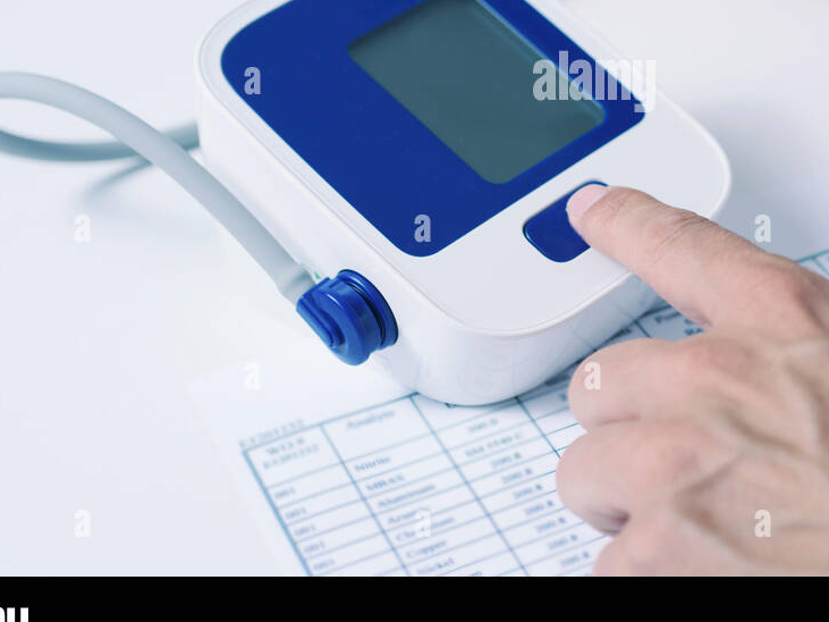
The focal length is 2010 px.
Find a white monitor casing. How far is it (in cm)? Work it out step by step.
Location: (489, 267)
Edges: (201, 117), (652, 294)
Apparent size = sqrt((652 - 201)^2 + (294 - 117)^2) = 484 px
Actual size: about 11.9 cm
Depth = focal length * actual size / apparent size = 2010 * 11.9 / 484 = 49.4 cm
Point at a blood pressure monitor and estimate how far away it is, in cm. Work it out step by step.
Location: (441, 158)
Edges: (251, 3), (636, 313)
Apparent size = sqrt((636 - 251)^2 + (313 - 3)^2) = 494 px
Actual size: about 12.6 cm
Depth = focal length * actual size / apparent size = 2010 * 12.6 / 494 = 51.3 cm
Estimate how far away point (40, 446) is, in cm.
48.9
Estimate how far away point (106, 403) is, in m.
0.499
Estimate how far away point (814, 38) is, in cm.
61.3
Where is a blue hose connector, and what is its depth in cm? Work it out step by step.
Location: (348, 316)
Edges: (309, 288), (389, 345)
Apparent size = sqrt((389 - 309)^2 + (345 - 288)^2) = 98 px
Actual size: about 2.4 cm
Depth = focal length * actual size / apparent size = 2010 * 2.4 / 98 = 49.2 cm
